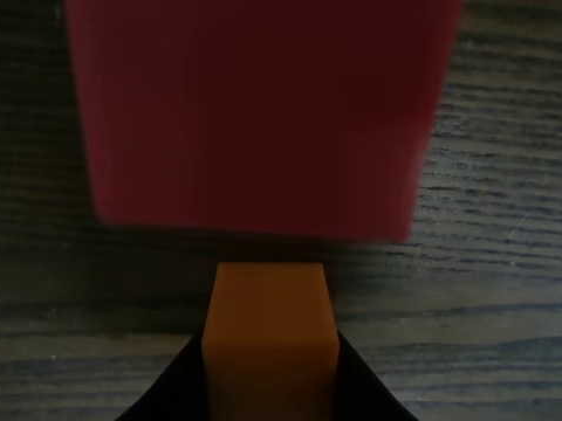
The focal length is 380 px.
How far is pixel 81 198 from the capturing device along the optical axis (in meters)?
0.09

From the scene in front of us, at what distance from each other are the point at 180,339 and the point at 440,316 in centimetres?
7.0

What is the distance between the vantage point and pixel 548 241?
91mm

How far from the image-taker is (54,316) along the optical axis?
101 millimetres

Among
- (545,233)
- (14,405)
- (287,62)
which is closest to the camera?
(287,62)

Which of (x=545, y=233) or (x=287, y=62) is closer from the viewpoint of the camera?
(x=287, y=62)

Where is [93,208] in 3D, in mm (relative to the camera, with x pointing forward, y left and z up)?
(88, 44, 0)

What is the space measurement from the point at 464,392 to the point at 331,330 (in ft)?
0.21

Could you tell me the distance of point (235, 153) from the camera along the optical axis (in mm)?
72

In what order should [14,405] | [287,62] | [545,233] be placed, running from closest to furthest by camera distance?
[287,62] → [545,233] → [14,405]

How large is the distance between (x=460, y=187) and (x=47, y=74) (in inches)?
3.57

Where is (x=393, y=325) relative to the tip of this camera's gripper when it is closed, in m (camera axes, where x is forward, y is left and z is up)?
(0.005, -0.034, 0.005)

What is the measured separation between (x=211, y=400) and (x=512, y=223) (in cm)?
7.7

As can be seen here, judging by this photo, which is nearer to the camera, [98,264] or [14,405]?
[98,264]

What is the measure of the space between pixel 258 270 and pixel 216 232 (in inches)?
0.54

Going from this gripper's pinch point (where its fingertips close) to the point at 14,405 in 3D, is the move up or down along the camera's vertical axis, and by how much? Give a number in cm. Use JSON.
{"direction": "down", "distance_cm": 2.7}

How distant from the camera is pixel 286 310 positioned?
0.08 metres

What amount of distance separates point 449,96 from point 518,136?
0.058ft

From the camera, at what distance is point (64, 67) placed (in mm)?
75

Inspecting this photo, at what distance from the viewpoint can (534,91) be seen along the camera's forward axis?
0.252 ft

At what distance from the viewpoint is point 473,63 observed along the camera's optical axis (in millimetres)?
75

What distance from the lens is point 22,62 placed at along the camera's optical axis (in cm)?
7.4

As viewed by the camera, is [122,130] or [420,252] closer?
[122,130]

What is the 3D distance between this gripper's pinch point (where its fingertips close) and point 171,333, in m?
0.03

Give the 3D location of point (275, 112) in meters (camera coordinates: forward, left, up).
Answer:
(0.070, 0.001, 0.018)

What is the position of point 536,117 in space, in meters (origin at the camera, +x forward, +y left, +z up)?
(0.079, -0.052, 0.019)

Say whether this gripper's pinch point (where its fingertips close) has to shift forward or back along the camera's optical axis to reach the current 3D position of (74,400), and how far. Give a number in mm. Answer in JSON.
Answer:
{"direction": "forward", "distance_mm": 19}
